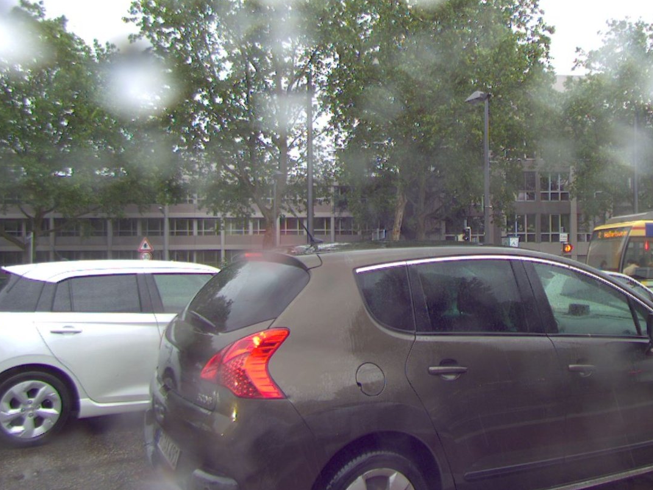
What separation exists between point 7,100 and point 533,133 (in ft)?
130

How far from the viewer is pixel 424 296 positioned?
9.64ft

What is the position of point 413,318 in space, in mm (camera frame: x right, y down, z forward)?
(428, 344, 2896)

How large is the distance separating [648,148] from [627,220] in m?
30.4

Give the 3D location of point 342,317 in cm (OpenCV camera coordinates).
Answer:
(8, 33, 281)

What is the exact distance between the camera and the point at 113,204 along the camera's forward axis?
2081 inches

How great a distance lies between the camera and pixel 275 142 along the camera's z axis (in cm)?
3649

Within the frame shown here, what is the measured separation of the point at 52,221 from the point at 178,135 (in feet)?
110

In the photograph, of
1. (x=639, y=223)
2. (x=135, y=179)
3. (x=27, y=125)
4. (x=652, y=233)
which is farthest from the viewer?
(x=135, y=179)

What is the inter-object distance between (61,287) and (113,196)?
50.0 m

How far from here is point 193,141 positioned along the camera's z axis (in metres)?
37.6

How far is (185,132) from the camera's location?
3502 centimetres

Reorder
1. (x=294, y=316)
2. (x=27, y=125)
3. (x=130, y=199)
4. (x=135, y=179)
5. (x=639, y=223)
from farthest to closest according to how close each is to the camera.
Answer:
(x=130, y=199) → (x=135, y=179) → (x=27, y=125) → (x=639, y=223) → (x=294, y=316)

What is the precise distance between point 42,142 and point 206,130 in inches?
597

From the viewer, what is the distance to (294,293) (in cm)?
277

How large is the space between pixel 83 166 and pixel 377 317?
1973 inches

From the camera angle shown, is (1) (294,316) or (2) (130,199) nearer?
(1) (294,316)

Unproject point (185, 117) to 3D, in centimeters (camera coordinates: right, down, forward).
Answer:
(-856, -753, 3800)

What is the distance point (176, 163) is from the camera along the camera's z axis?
39853 millimetres

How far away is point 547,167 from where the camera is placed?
2314 inches

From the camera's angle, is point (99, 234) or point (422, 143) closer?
point (422, 143)

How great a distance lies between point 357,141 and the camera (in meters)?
46.8

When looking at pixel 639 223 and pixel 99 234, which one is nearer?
pixel 639 223
